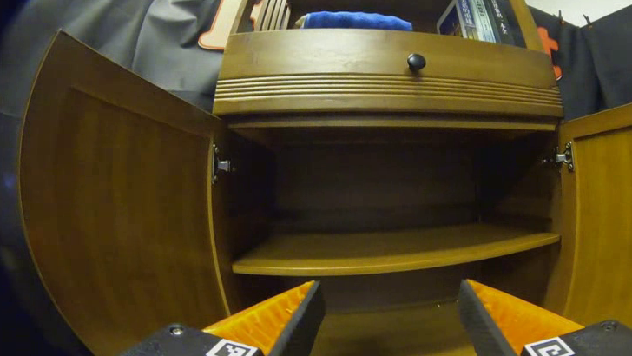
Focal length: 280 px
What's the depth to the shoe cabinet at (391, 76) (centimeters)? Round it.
33 cm
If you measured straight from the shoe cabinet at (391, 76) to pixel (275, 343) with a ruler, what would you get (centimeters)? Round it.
35 cm
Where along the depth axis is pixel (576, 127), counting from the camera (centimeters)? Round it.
26 cm
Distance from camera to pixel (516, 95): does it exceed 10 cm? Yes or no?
yes
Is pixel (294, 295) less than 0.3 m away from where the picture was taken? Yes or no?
yes
